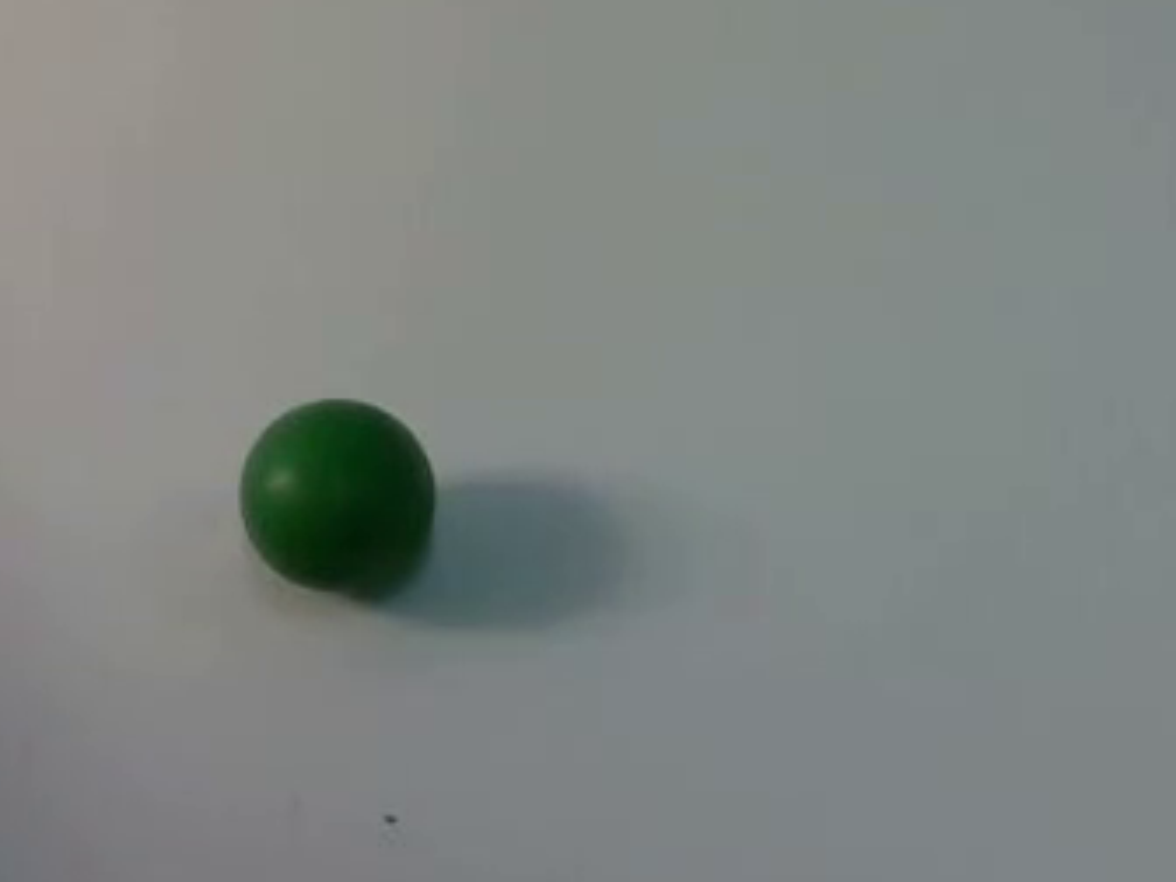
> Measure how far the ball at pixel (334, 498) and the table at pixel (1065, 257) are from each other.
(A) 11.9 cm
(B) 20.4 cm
B
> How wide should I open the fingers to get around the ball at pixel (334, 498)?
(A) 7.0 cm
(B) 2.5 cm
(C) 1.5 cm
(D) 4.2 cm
D
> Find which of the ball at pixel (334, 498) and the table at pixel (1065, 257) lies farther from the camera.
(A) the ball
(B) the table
B
